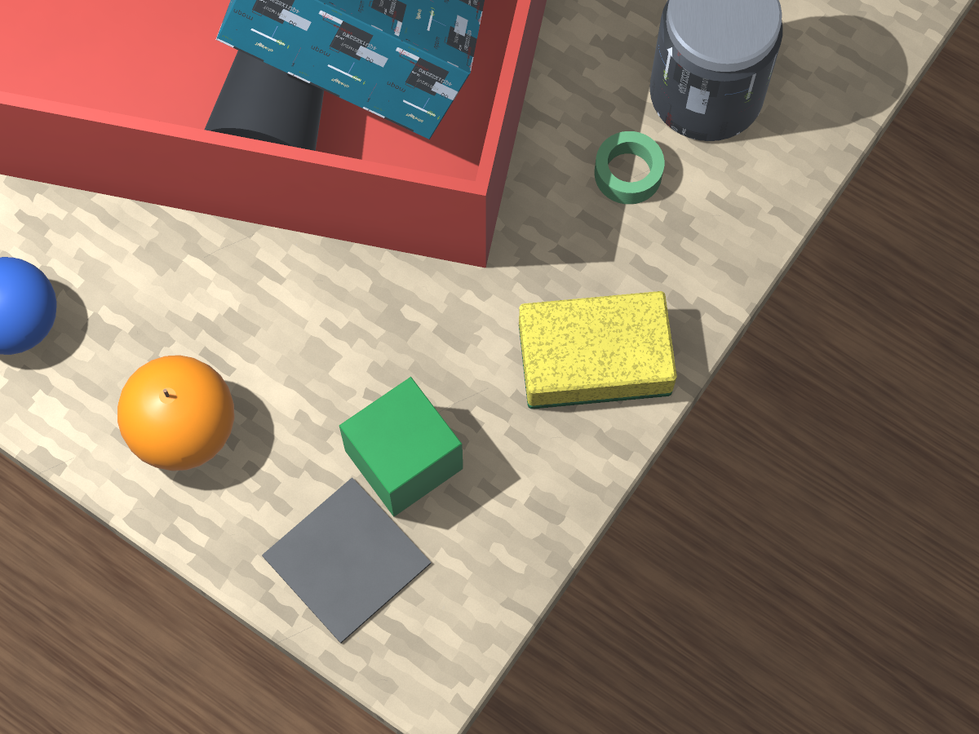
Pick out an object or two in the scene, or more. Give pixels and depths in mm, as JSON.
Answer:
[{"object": "sponge", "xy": [596, 350], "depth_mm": 1263}, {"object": "block", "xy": [402, 446], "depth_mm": 1217}]

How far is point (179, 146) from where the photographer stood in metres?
1.24

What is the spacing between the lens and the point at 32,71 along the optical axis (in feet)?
4.50

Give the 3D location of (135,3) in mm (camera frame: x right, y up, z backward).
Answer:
(-264, 271, -1392)

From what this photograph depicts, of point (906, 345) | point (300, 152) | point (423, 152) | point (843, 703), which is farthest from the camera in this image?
point (906, 345)

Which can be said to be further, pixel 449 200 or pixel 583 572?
pixel 583 572

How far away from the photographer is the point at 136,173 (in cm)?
129.4

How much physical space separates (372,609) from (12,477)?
100.9 centimetres

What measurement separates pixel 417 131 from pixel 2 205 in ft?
1.03

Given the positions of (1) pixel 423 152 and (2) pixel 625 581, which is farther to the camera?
(2) pixel 625 581

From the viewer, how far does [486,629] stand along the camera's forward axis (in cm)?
123.4

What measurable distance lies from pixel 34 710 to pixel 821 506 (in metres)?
0.90

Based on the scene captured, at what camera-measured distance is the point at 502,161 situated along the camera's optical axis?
4.212 ft

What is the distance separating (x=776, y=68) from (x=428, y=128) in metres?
0.29

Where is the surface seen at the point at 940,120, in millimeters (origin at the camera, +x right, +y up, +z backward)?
(552, 302, -2286)

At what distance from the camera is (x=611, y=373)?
4.125ft

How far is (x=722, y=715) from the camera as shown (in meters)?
2.04

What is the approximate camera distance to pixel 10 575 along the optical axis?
2.09m
